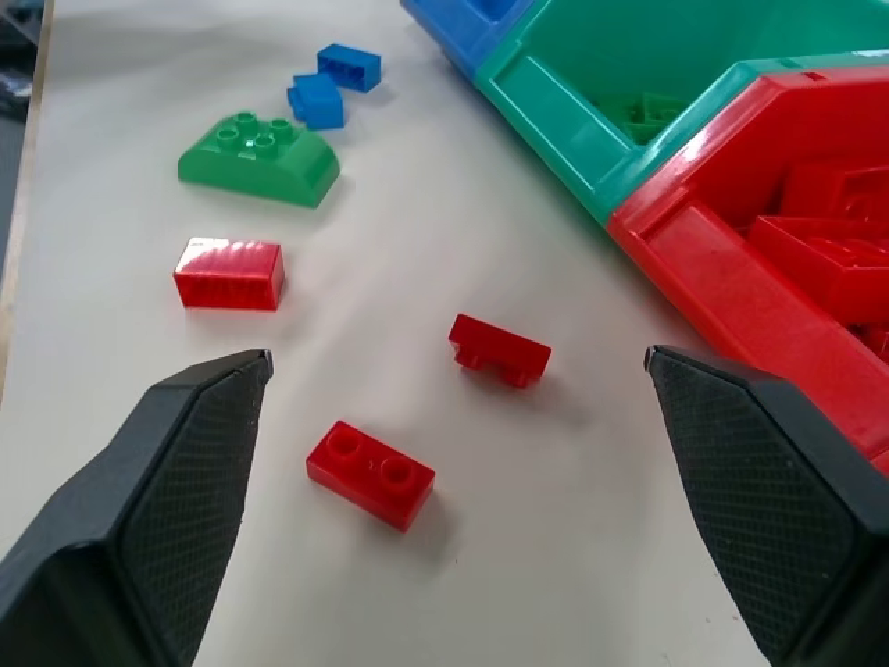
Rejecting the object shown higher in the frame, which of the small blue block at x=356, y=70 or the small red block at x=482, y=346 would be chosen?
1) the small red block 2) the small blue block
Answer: 1)
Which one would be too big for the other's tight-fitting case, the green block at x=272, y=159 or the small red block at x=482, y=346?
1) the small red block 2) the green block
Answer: 2)
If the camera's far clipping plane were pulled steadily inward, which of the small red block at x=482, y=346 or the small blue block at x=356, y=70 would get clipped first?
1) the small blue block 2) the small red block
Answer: 1)
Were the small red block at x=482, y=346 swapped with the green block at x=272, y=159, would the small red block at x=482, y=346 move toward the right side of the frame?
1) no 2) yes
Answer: 1)
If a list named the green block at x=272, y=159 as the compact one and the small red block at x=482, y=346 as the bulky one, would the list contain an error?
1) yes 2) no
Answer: 1)
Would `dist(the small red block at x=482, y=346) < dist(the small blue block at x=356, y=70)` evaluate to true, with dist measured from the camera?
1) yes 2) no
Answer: 1)
